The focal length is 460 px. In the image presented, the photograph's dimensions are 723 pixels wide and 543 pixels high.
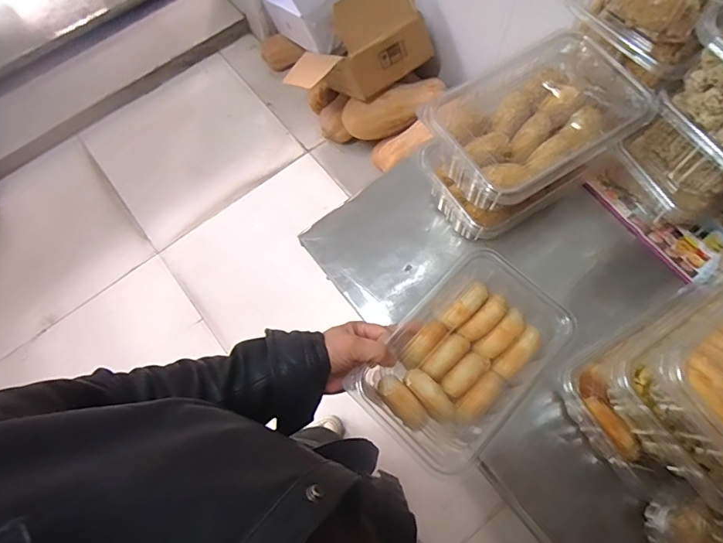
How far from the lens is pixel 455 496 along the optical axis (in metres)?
1.131

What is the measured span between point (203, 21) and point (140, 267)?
38.83 inches

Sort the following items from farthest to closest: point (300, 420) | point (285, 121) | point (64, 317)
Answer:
point (285, 121) > point (64, 317) > point (300, 420)

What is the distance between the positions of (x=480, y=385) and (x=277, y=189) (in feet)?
4.098

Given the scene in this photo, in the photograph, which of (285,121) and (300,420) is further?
(285,121)

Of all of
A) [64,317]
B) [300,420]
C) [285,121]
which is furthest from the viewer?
[285,121]

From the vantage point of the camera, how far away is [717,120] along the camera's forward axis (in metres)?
0.434

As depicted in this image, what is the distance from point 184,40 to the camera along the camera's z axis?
175.7 cm

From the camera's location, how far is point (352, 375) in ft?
1.508

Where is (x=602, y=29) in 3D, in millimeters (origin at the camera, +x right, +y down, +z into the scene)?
(267, -268, 504)

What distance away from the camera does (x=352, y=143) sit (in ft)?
5.177

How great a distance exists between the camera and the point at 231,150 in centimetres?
163.2

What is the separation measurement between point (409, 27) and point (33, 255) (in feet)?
4.607

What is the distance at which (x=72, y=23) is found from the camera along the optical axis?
68.74 inches

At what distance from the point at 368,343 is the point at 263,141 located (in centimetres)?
135.4

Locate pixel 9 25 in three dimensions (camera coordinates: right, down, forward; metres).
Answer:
(-1.283, -0.894, 1.671)

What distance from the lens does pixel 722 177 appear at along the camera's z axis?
475 mm

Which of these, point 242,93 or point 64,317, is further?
point 242,93

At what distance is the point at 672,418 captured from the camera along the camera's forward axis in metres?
0.367

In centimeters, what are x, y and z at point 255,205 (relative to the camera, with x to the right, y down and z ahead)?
(-36.4, -22.7, 156.8)

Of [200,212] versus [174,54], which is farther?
[174,54]

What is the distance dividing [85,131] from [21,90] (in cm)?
32.1

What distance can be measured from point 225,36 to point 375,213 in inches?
58.59
